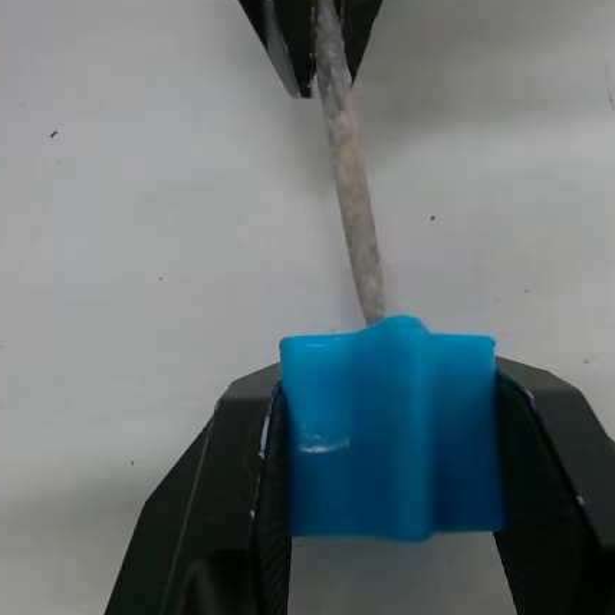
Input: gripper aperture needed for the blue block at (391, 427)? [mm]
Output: Around 29 millimetres.
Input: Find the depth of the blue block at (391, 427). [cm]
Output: Around 7.7 centimetres.
